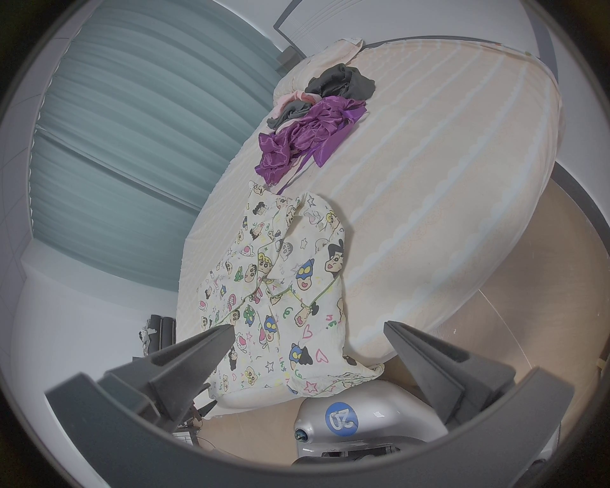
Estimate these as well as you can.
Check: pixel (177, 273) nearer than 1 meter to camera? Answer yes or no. no
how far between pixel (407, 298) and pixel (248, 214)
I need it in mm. 447 millimeters
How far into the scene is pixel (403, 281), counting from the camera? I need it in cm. Somewhere near 18.4 centimeters.
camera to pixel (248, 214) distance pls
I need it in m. It's 0.476 meters away.
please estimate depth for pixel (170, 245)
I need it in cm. 168.3 centimeters, roughly.
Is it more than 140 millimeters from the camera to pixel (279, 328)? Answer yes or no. yes
